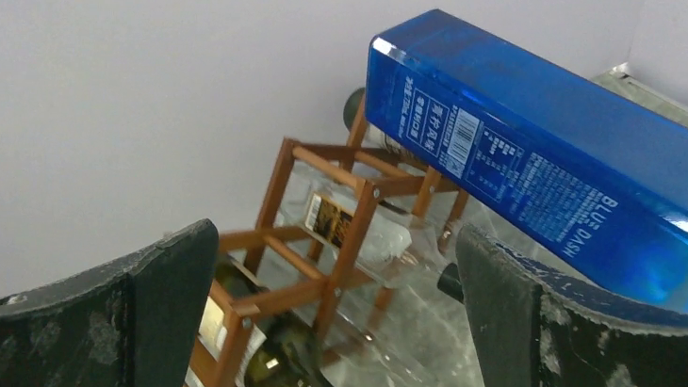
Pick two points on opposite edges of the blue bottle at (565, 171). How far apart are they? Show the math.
Actual size ≈ 7.8 cm
Edge pixels: (534, 238), (605, 90)
Apparent size = √((605 - 534)² + (238 - 90)²) = 164 px
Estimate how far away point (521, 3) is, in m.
0.609
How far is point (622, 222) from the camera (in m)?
0.168
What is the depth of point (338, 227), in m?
0.432
